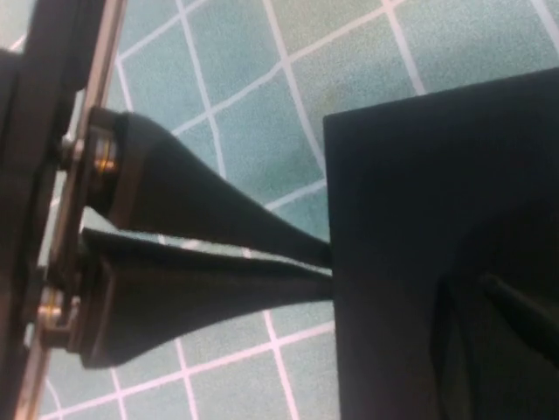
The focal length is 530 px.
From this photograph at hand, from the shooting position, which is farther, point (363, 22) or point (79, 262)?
point (363, 22)

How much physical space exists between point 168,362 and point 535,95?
181 mm

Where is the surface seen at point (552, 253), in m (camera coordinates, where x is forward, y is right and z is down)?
(0.125, 0.064, 0.007)

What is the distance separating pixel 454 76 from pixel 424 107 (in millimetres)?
53

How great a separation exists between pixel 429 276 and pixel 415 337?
0.016 meters

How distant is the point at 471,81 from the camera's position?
18.5 cm

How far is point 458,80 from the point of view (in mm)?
187

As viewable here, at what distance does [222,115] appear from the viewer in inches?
9.38

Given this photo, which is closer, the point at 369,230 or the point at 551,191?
the point at 551,191

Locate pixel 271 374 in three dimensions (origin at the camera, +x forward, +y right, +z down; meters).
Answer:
(0.210, -0.003, 0.061)

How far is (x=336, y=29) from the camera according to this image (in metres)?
0.214

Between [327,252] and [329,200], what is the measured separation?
0.016 meters

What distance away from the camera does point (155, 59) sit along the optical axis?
0.864 feet

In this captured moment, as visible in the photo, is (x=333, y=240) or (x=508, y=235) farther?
(x=333, y=240)

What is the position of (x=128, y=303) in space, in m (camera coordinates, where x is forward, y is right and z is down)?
(0.118, -0.033, 0.018)

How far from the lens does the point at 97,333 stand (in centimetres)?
11.7

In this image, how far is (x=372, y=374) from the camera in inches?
5.69

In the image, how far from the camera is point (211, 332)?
0.227m

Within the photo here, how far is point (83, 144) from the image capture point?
0.118m

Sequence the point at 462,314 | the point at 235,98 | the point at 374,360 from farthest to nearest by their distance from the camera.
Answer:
the point at 235,98 > the point at 374,360 > the point at 462,314

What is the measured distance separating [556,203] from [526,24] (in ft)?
0.270

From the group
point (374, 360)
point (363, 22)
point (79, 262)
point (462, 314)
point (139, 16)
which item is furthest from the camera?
point (139, 16)
